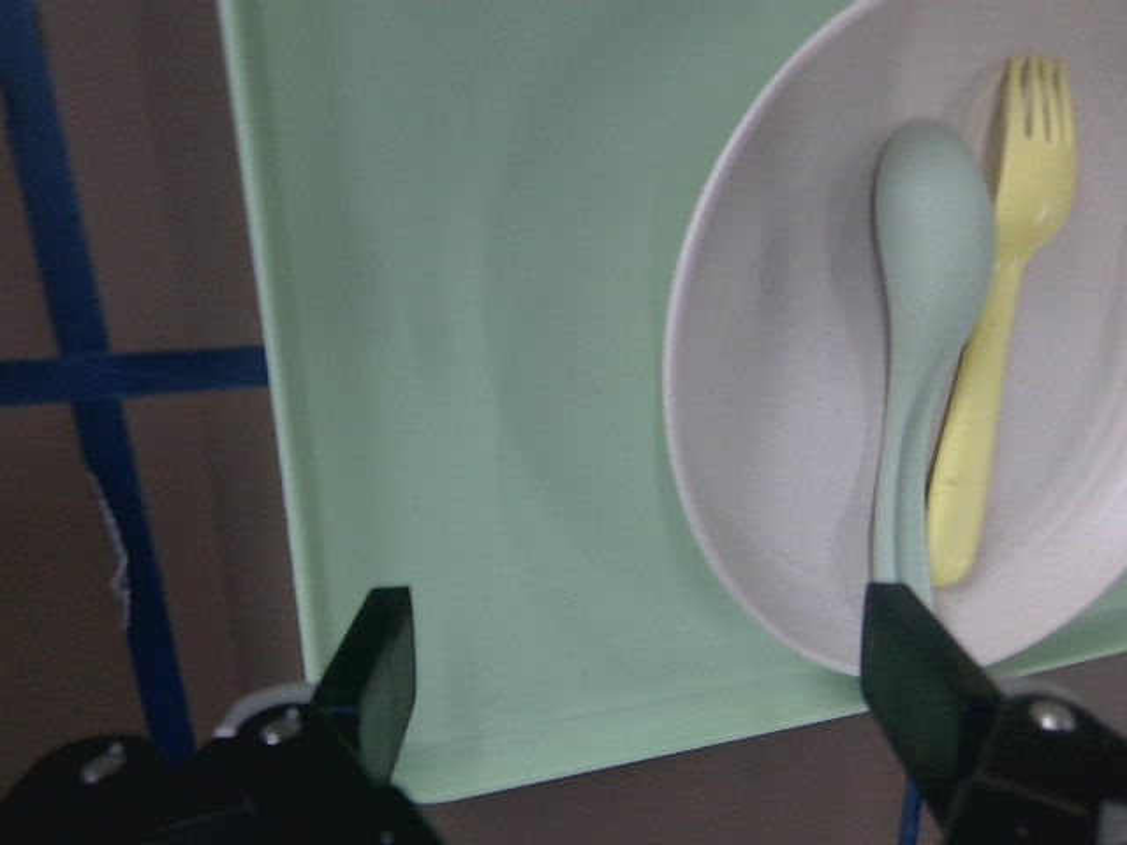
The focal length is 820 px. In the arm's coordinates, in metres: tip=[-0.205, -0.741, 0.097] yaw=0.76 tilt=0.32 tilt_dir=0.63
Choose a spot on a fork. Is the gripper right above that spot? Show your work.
Fork: at (1039, 131)
Where the gripper would land: (540, 495)
Gap right in the image ≈ 0.145 m
Gap up in the image ≈ 0.096 m
Image right, in the arm's axes = (cos(yaw), sin(yaw)) = (cos(0.76), sin(0.76)) = (0.725, 0.689)
Image up, in the arm's axes = (-sin(yaw), cos(yaw)) = (-0.689, 0.725)
Move = gap right * image right + gap up * image up = 0.145 * (0.725, 0.689) + 0.096 * (-0.689, 0.725) = (0.039, 0.170) m
New position = tip + move = (-0.205, -0.741) + (0.039, 0.170) = (-0.166, -0.571) m
Distance to move = sqrt(0.039^2 + 0.170^2) = 0.174 m
Lined up (within 0.02 m)? 0.174 >= 0.02, so no
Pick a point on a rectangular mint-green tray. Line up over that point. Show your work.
Rectangular mint-green tray: at (476, 175)
Where the gripper would land: (540, 495)
Gap right in the image ≈ -0.014 m
Gap up in the image ≈ 0.086 m
Image right, in the arm's axes = (cos(yaw), sin(yaw)) = (cos(0.76), sin(0.76)) = (0.725, 0.689)
Image up, in the arm's axes = (-sin(yaw), cos(yaw)) = (-0.689, 0.725)
Move = gap right * image right + gap up * image up = -0.014 * (0.725, 0.689) + 0.086 * (-0.689, 0.725) = (-0.069, 0.053) m
New position = tip + move = (-0.205, -0.741) + (-0.069, 0.053) = (-0.274, -0.688) m
Distance to move = sqrt((-0.069)^2 + 0.053^2) = 0.087 m
Lined up before moving (within 0.02 m)? 0.087 >= 0.02, so no
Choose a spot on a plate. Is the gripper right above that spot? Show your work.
Plate: at (777, 333)
Where the gripper would land: (540, 495)
Gap right in the image ≈ 0.070 m
Gap up in the image ≈ 0.041 m
Image right, in the arm's axes = (cos(yaw), sin(yaw)) = (cos(0.76), sin(0.76)) = (0.725, 0.689)
Image up, in the arm's axes = (-sin(yaw), cos(yaw)) = (-0.689, 0.725)
Move = gap right * image right + gap up * image up = 0.070 * (0.725, 0.689) + 0.041 * (-0.689, 0.725) = (0.023, 0.078) m
New position = tip + move = (-0.205, -0.741) + (0.023, 0.078) = (-0.182, -0.663) m
Distance to move = sqrt(0.023^2 + 0.078^2) = 0.081 m
Lined up (within 0.02 m)? 0.081 >= 0.02, so no
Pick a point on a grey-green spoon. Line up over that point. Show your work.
Grey-green spoon: at (934, 210)
Where the gripper would land: (540, 495)
Gap right in the image ≈ 0.108 m
Gap up in the image ≈ 0.075 m
Image right, in the arm's axes = (cos(yaw), sin(yaw)) = (cos(0.76), sin(0.76)) = (0.725, 0.689)
Image up, in the arm's axes = (-sin(yaw), cos(yaw)) = (-0.689, 0.725)
Move = gap right * image right + gap up * image up = 0.108 * (0.725, 0.689) + 0.075 * (-0.689, 0.725) = (0.027, 0.129) m
New position = tip + move = (-0.205, -0.741) + (0.027, 0.129) = (-0.178, -0.612) m
Distance to move = sqrt(0.027^2 + 0.129^2) = 0.132 m
Lined up before moving (within 0.02 m)? 0.132 >= 0.02, so no
